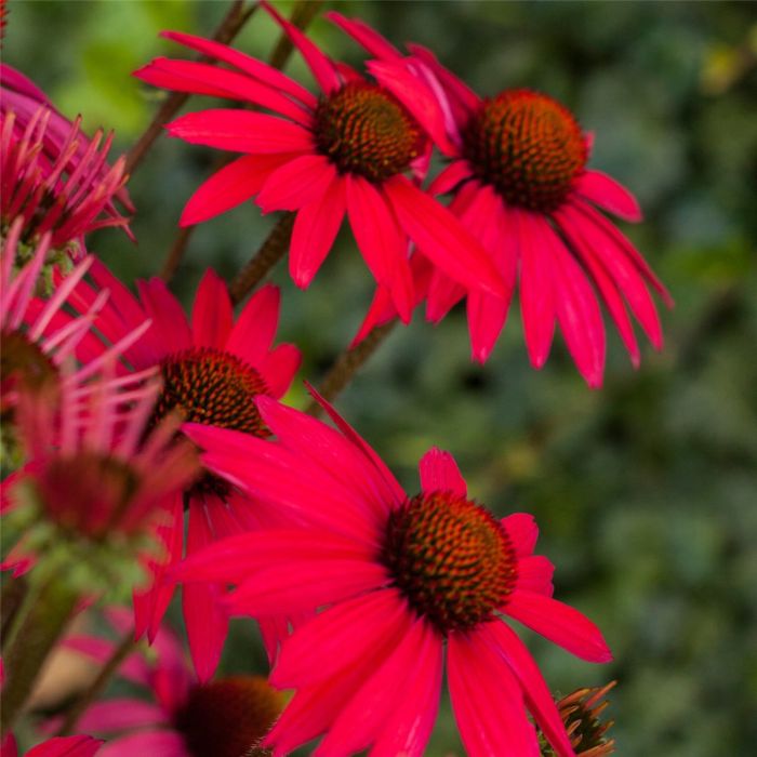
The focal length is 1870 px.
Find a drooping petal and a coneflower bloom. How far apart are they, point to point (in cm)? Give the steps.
Drooping petal: pixel (381, 241), depth ≈ 42.3 cm
Coneflower bloom: pixel (387, 596), depth ≈ 37.5 cm
Difference in the image plane ≈ 7.5 cm
Depth difference = 42.3 - 37.5 = 4.8 cm
Total distance = √(difference in the image plane² + depth difference²) = √(7.5² + 4.8²) = 8.9 cm
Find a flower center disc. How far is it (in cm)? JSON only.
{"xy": [449, 559], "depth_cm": 38.9}
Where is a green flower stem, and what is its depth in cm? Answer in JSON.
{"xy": [349, 366], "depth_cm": 45.9}
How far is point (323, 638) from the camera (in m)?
0.341
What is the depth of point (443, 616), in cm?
38.4
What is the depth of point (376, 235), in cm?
42.5
